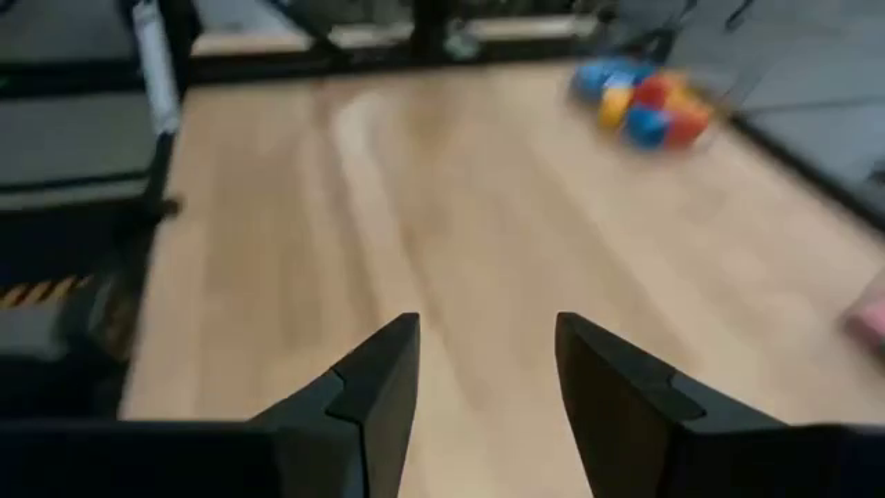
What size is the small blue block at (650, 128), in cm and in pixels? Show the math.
Real span ≈ 5.3 cm
Endpoints: (625, 122), (666, 132)
Span in the image = √((666 − 625)² + (132 − 122)²) = 42 px
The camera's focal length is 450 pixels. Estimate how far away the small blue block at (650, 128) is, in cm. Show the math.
Depth = focal length × real span ÷ span in the image = 450 × 5.3 ÷ 42 = 56.8 cm
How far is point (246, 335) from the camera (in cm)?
34.9
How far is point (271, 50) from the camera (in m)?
0.692
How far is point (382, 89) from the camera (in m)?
0.651
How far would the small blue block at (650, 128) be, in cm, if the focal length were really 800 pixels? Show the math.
Depth = focal length × real span ÷ span in the image = 800 × 5.3 ÷ 42 = 101.0 cm
